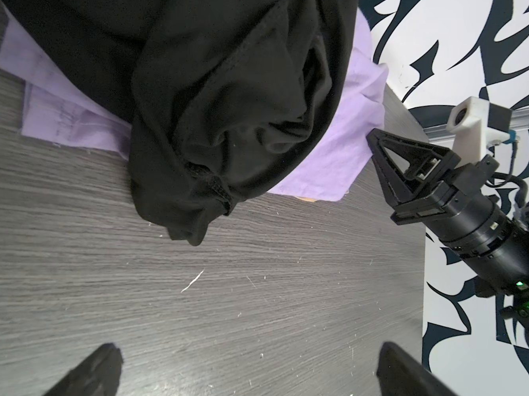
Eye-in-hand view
Q1. Where does the cloth at [329, 163] sit, left or right, with respect to the gripper?
A1. Right.

Q2. how much further does the gripper need to advance to be level with the cloth at [329, 163]
Report lengths in inches.
A2. 8.6 in.

